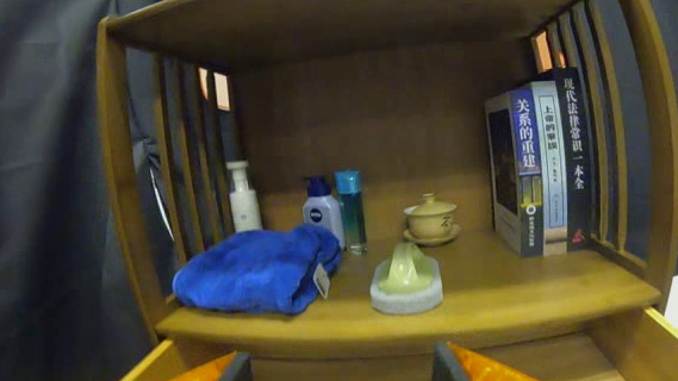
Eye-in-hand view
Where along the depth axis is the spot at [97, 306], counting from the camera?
915 millimetres.

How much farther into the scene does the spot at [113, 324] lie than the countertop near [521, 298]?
590 millimetres.

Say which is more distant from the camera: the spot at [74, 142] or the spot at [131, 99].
The spot at [131, 99].

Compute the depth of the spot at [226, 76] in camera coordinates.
687 millimetres.

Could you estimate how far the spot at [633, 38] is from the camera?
285 millimetres.

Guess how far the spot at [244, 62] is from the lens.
635 millimetres.

